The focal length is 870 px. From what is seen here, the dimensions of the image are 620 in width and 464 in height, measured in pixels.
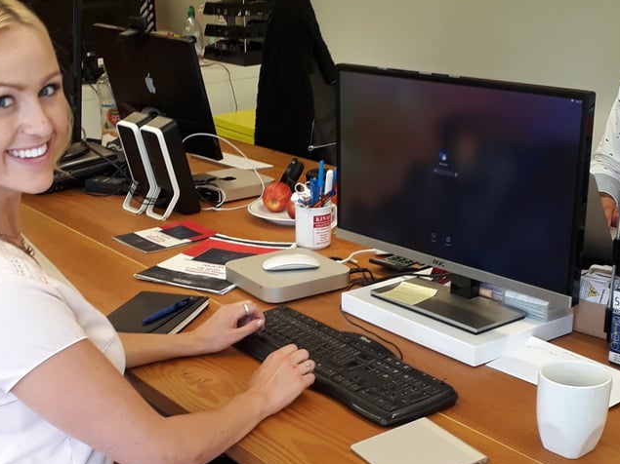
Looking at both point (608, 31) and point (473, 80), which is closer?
point (473, 80)

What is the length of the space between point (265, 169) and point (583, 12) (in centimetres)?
144

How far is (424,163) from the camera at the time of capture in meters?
1.54

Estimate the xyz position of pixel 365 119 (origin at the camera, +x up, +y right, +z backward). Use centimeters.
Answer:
(21, 10, -163)

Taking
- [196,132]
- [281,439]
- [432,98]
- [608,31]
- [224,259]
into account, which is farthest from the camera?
[608,31]

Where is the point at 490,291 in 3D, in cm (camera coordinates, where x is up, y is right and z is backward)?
(-11, 33, -160)

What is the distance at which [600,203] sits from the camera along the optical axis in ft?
5.48

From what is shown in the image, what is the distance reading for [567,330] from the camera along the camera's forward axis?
5.11ft

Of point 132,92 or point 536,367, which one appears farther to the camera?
point 132,92

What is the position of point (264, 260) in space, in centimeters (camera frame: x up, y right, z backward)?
(-6, -10, -185)

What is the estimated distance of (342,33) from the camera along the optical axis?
445cm

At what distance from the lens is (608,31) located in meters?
3.27

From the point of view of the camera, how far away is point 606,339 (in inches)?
60.1

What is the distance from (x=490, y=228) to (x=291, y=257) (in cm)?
48

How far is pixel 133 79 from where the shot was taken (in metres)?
2.66

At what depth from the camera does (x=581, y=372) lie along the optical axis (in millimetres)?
1211

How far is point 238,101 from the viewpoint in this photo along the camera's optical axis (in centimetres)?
438

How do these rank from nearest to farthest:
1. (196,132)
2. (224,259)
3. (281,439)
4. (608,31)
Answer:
(281,439) → (224,259) → (196,132) → (608,31)

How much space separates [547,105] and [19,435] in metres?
0.91

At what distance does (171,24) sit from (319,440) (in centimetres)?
470

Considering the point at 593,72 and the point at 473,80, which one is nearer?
the point at 473,80

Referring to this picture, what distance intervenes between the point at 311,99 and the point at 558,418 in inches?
89.8

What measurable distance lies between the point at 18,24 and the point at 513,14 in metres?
2.73
